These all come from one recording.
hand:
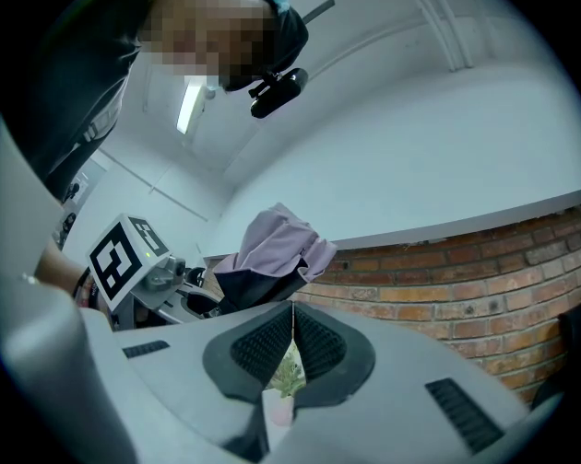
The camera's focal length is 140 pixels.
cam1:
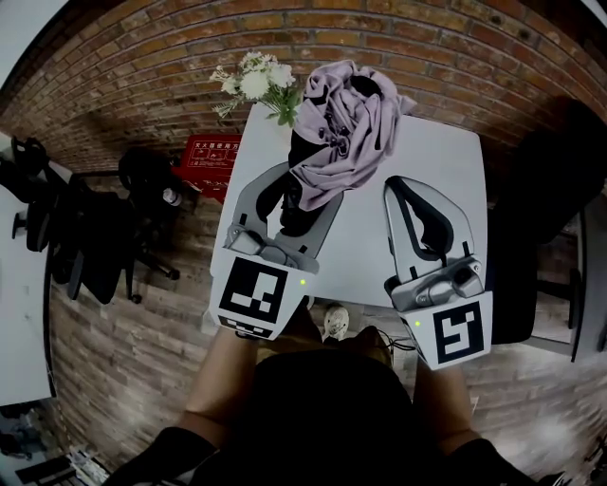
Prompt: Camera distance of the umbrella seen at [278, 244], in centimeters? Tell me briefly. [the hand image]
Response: Close to 13.3cm.

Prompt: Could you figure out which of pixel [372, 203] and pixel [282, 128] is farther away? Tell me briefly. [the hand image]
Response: Pixel [282, 128] is further away.

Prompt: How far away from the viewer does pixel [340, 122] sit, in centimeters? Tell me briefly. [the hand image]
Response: About 102.4cm.

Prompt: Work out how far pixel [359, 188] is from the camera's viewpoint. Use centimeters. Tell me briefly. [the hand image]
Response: Maybe 55.1cm.

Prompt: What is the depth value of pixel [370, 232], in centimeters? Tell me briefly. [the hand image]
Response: I'd estimate 42.3cm.

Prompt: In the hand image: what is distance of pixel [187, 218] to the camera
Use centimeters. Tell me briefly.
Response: Depth: 231.0cm.

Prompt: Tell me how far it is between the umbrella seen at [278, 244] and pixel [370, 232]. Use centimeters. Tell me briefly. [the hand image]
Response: About 40.1cm.

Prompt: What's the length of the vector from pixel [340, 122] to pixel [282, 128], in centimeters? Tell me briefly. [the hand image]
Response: 97.4cm or so.

